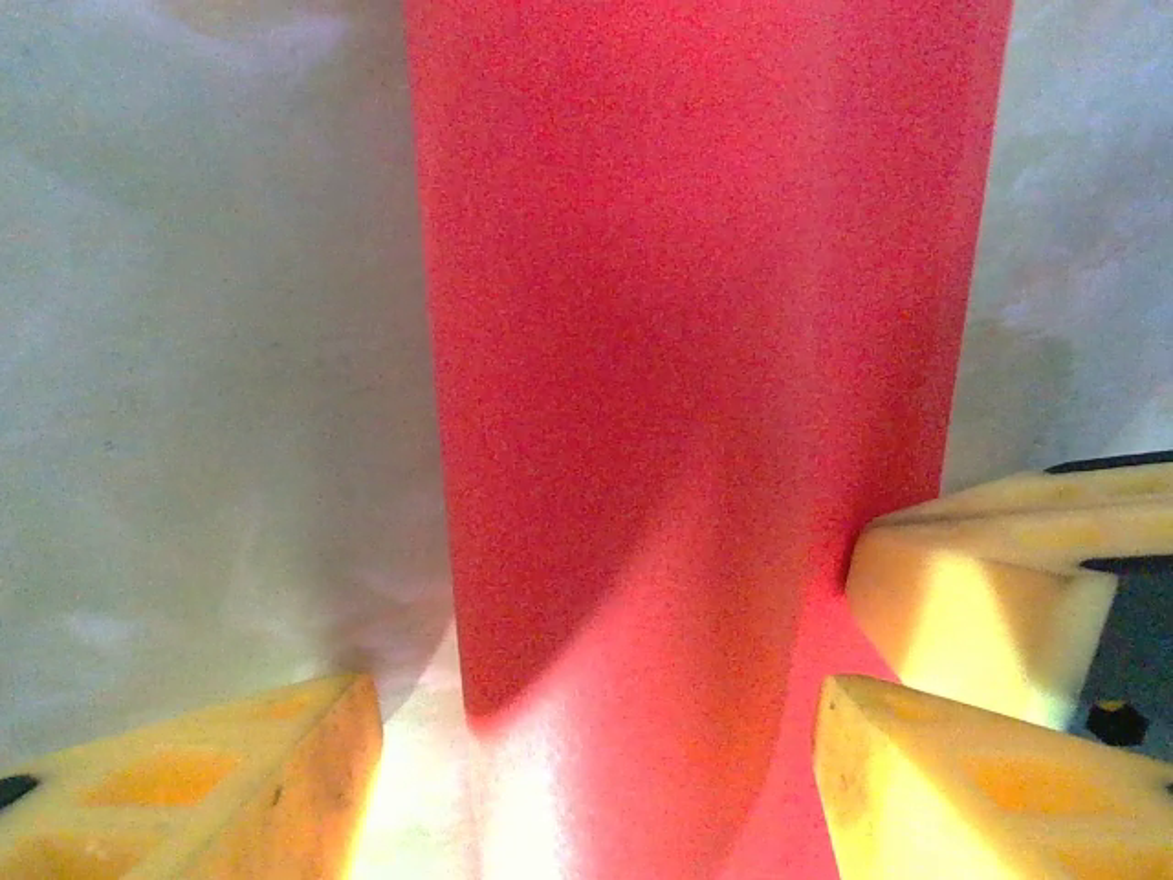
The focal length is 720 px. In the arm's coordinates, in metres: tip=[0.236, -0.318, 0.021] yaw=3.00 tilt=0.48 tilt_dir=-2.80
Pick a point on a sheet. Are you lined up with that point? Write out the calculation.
Sheet: at (699, 367)
Spot straight below the gripper: (571, 634)
Error right in the picture ≈ 0.018 m
Error up in the picture ≈ 0.037 m
Picture right, in the arm's axes = (cos(yaw), sin(yaw)) = (cos(3.00), sin(3.00)) = (-0.990, 0.141)
Picture up, in the arm's axes = (-sin(yaw), cos(yaw)) = (-0.141, -0.990)
Move = error right * picture right + error up * picture up = 0.018 * (-0.990, 0.141) + 0.037 * (-0.141, -0.990) = (-0.023, -0.034) m
New position = tip + move = (0.236, -0.318) + (-0.023, -0.034) = (0.213, -0.352) m
Length of the move = sqrt((-0.023)^2 + (-0.034)^2) = 0.041 m
Lined up (within 0.02 m)? 0.041 >= 0.02, so no
